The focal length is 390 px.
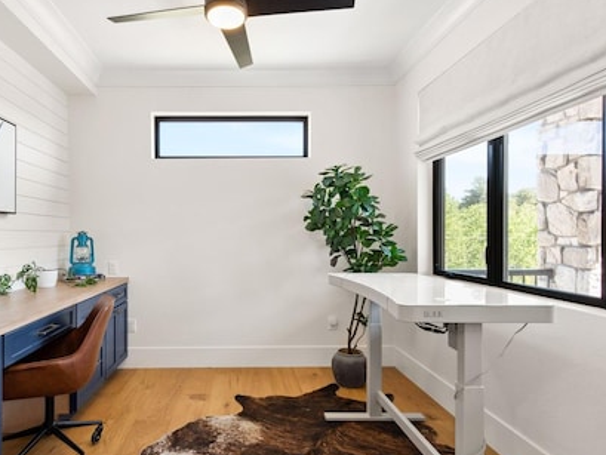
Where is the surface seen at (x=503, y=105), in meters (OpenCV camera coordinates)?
(1.02, -0.63, 2.29)

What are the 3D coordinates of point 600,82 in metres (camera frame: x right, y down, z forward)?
(1.14, -0.56, 1.78)

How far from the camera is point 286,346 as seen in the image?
358 cm

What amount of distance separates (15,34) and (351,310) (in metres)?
3.32

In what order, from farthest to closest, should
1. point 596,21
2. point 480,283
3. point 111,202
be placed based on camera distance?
point 111,202
point 480,283
point 596,21

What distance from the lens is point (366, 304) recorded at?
11.9ft

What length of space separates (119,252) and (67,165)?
927 millimetres

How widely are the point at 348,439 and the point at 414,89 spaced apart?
2.72 m

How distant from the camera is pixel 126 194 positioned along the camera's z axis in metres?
3.41

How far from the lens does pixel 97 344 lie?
6.27ft

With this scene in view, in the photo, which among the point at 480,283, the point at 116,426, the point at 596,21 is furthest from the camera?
the point at 480,283

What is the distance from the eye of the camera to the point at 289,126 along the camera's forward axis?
3767mm

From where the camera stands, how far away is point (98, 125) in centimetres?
339

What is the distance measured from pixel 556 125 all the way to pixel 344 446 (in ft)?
6.82

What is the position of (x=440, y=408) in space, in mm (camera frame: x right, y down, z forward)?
(949, 1294, 2910)

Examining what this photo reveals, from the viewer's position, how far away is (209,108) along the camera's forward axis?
3.55 m

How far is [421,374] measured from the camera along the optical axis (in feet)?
10.7

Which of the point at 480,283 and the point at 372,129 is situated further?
the point at 372,129

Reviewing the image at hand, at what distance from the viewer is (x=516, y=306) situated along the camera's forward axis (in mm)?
1577

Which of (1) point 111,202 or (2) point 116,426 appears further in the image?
(1) point 111,202

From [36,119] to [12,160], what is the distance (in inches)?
21.9

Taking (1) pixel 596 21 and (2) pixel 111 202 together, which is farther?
(2) pixel 111 202

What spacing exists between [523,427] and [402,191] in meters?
2.05
